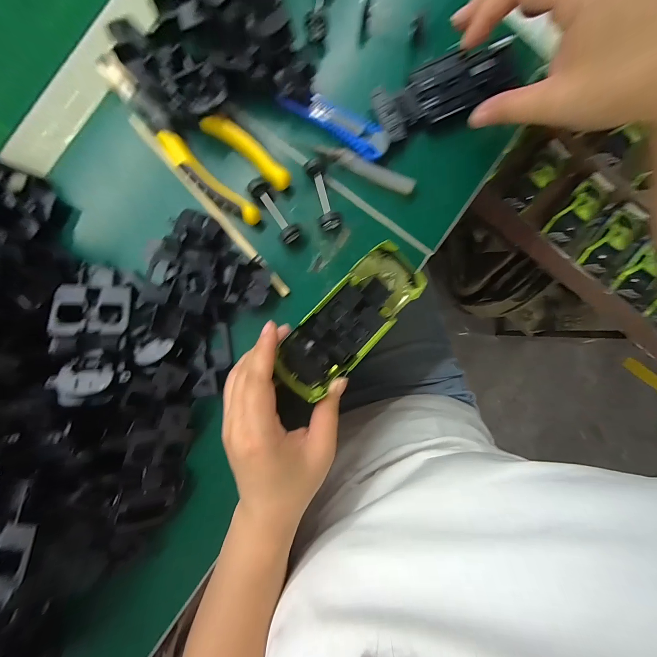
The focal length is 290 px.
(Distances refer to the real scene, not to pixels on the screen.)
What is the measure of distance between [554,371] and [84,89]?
4.428ft

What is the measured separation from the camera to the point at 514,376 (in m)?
1.02

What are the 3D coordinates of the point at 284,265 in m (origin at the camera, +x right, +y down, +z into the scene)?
(-0.038, -0.055, 0.254)

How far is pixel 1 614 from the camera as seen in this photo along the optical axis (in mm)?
187

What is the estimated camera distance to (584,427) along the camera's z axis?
100.9cm

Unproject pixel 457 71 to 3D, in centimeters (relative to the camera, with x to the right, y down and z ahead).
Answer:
(10.5, -21.0, 24.0)

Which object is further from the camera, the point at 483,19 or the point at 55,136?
the point at 55,136

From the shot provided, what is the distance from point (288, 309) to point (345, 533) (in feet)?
0.63

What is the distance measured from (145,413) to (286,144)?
0.25 m

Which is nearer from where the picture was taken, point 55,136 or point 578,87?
point 578,87

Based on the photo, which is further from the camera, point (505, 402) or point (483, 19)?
point (505, 402)

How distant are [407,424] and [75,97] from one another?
43.1 centimetres

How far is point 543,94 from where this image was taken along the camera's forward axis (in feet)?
0.62

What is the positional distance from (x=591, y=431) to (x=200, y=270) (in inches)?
51.53

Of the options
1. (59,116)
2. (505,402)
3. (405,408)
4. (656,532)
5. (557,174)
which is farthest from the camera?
(505,402)

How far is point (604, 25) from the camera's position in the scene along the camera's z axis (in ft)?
0.51

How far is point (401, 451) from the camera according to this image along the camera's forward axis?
31.2 cm

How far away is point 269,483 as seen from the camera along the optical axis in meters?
0.19

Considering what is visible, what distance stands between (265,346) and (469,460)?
0.20 meters

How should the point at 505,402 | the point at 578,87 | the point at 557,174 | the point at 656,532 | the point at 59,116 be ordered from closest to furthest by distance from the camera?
the point at 656,532, the point at 578,87, the point at 59,116, the point at 557,174, the point at 505,402

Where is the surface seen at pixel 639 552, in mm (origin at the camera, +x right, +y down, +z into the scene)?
(163, 117, 154)

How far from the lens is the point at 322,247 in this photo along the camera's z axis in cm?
25.6

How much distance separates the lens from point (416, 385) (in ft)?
1.37
